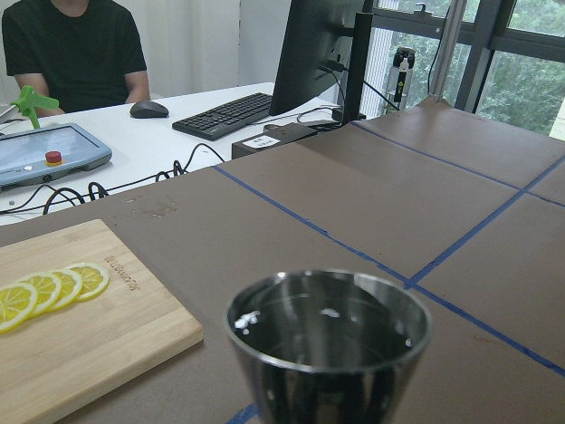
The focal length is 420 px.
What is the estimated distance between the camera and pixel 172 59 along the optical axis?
8.075 ft

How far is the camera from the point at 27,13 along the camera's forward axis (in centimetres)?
138.5

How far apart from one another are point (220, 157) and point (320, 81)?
12.44 inches

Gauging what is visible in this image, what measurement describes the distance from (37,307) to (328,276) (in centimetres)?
36.1

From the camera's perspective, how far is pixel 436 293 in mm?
494

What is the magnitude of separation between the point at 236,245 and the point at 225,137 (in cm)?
65.1

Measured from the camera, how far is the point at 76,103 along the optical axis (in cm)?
152.8

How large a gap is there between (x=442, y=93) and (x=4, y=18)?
4.659 ft

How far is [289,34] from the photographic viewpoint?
80.6 centimetres

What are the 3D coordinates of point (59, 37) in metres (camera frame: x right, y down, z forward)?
(-0.762, -0.595, 1.431)

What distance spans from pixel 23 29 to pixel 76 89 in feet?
0.774

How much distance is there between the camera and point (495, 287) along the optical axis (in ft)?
1.685

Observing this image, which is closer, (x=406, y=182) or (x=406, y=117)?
(x=406, y=182)

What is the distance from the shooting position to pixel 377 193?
70.5cm

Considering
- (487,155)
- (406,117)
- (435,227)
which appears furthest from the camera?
(406,117)

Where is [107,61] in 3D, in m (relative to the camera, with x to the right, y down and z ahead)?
(-0.637, -0.548, 1.529)

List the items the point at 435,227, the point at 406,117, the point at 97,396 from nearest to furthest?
the point at 97,396, the point at 435,227, the point at 406,117

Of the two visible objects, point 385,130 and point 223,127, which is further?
point 223,127

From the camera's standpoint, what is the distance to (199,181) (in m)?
0.683

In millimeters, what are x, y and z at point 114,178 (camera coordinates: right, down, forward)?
(-352, -69, 881)

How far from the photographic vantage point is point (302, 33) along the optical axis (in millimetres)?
847

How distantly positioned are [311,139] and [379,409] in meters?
0.829

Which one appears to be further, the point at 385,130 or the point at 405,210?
the point at 385,130
